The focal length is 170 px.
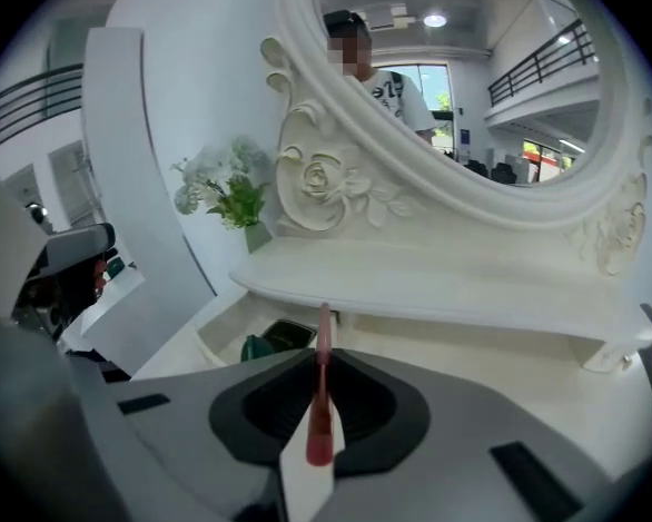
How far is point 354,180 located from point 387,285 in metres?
0.142

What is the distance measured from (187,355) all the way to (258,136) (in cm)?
41.6

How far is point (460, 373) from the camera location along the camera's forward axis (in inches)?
5.79

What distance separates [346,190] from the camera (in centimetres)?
22.0

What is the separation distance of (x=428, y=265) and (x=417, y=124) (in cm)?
16.9

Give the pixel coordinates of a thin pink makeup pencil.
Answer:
(323, 324)

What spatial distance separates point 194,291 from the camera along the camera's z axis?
67.4 centimetres

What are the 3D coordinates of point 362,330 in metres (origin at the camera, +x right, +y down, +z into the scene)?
(0.052, 0.098, 0.227)

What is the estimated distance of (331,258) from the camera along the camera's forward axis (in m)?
0.227

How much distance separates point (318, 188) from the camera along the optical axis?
0.215 metres

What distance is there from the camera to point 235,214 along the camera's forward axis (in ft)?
0.764

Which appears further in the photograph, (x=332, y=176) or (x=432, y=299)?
(x=332, y=176)

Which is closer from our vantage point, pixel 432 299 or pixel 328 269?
pixel 432 299

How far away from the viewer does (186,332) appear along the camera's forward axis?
24.8 cm

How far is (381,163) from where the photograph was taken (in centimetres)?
18.4

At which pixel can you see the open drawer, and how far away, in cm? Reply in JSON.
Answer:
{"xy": [225, 334], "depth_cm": 20.1}

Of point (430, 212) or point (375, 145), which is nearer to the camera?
point (375, 145)

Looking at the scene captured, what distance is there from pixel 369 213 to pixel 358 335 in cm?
17.1

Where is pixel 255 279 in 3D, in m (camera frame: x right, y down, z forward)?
(-0.092, 0.025, 0.208)
